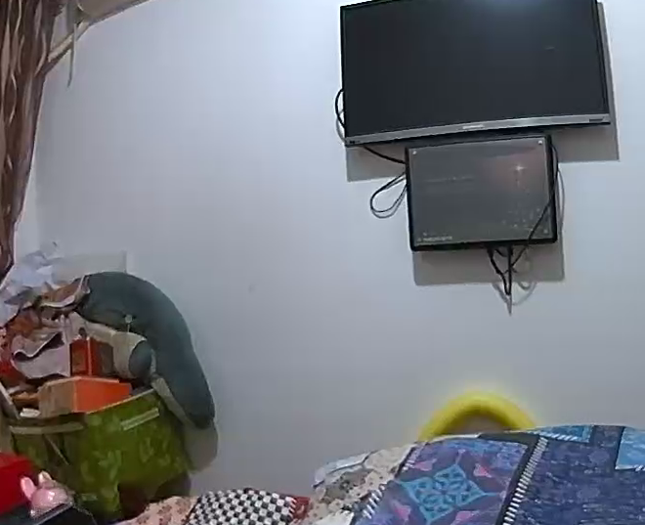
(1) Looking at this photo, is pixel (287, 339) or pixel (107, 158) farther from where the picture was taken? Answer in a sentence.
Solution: Checking pixel (287, 339) against pixel (107, 158), the farther from the camera turns out to be pixel (107, 158).
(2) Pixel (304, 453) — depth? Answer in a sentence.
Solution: From where the picture was taken, pixel (304, 453) is about 1.82 m away.
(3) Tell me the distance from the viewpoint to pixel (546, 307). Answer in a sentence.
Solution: The estimated depth of pixel (546, 307) from the camera is 1.54 m.
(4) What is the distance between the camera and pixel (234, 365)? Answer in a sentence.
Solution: Measured from the camera, pixel (234, 365) is 1.90 m away.
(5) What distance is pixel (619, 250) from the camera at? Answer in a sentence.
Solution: From where the picture was taken, pixel (619, 250) is about 1.46 m away.
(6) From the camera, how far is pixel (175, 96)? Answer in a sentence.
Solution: Looking through the camera, pixel (175, 96) is about 2.01 m away.
